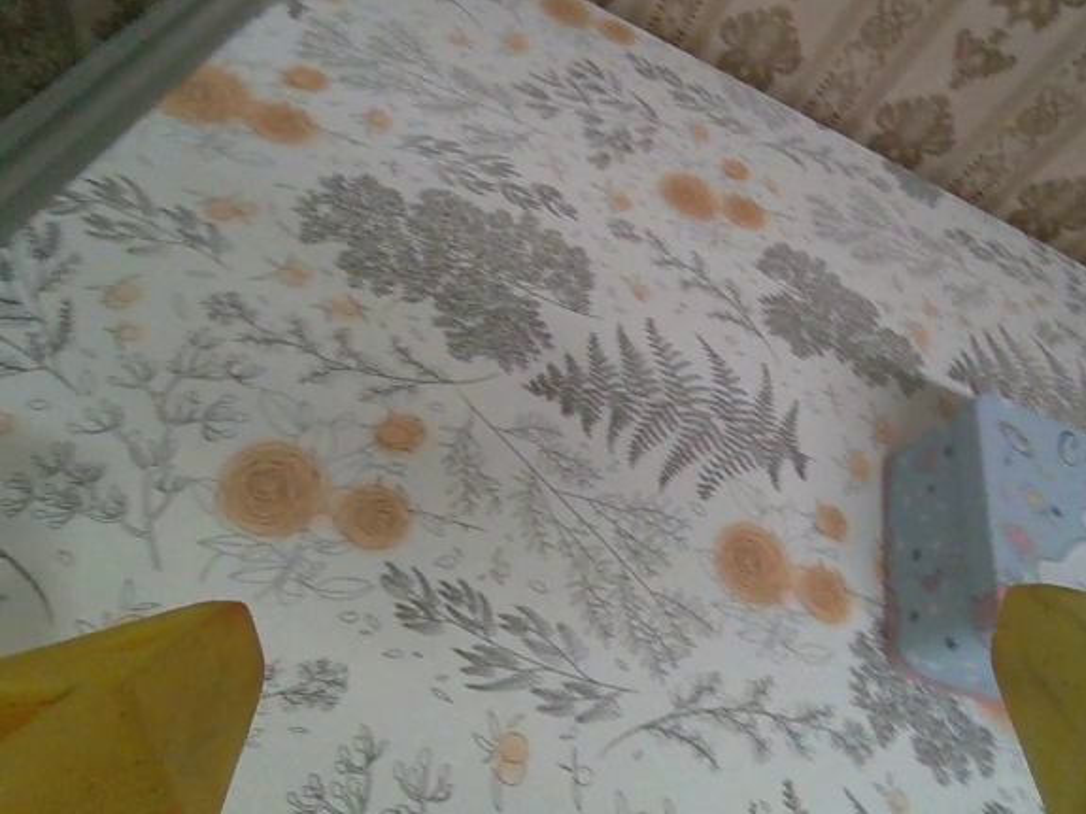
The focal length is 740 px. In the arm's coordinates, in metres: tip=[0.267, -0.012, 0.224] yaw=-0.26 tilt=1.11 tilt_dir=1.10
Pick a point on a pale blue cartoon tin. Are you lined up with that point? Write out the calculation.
Pale blue cartoon tin: pixel (1005, 497)
Spot straight below the gripper: (393, 786)
Offset right in the image: about 0.243 m
Offset up in the image: about 0.114 m
Image right, in the arm's axes = (cos(yaw), sin(yaw)) = (cos(-0.26), sin(-0.26)) = (0.966, -0.257)
Image up, in the arm's axes = (-sin(yaw), cos(yaw)) = (0.257, 0.966)
Move = offset right * image right + offset up * image up = 0.243 * (0.966, -0.257) + 0.114 * (0.257, 0.966) = (0.264, 0.048) m
New position = tip + move = (0.267, -0.012) + (0.264, 0.048) = (0.531, 0.036) m
Length of the move = sqrt(0.264^2 + 0.048^2) = 0.268 m
Lined up (within 0.02 m)? 0.268 >= 0.02, so no
